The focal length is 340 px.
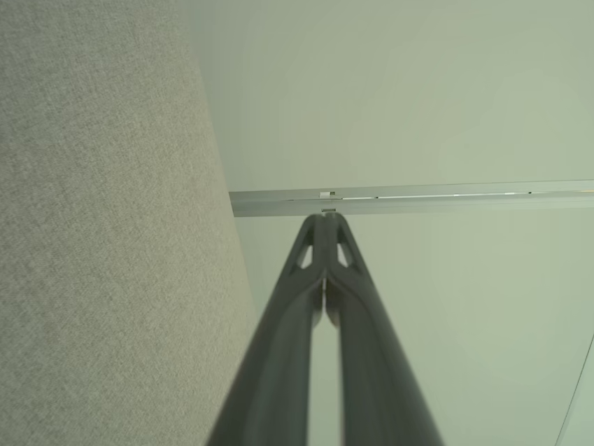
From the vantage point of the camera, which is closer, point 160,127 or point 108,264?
point 108,264

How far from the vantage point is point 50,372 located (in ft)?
0.571

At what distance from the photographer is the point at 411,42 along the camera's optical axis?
595 mm

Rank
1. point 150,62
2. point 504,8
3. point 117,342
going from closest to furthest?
point 117,342 → point 150,62 → point 504,8

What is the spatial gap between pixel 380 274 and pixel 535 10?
63.4 centimetres

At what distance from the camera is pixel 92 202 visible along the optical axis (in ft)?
0.657

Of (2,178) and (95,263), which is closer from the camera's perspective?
(2,178)

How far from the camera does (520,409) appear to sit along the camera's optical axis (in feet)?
3.419

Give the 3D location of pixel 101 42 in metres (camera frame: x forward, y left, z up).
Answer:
(0.204, 0.120, 0.111)

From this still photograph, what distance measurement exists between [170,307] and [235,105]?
519mm

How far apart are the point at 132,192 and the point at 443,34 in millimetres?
602

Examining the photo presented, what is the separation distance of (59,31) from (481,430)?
55.98 inches

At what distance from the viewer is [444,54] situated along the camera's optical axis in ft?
1.964

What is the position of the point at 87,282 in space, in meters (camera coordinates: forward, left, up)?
(0.196, 0.118, -0.033)

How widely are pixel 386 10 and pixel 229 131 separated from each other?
15.13 inches

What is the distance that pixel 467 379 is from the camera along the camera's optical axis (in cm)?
100.8

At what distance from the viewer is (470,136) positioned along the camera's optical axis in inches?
26.51

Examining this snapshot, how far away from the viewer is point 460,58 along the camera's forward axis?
0.598 meters

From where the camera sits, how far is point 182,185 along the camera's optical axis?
308mm

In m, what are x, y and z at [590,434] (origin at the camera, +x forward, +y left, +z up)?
(1.054, -0.958, -0.694)

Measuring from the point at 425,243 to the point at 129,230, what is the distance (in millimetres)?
722

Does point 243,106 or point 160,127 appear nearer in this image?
point 160,127

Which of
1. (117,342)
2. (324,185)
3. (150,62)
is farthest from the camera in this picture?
(324,185)
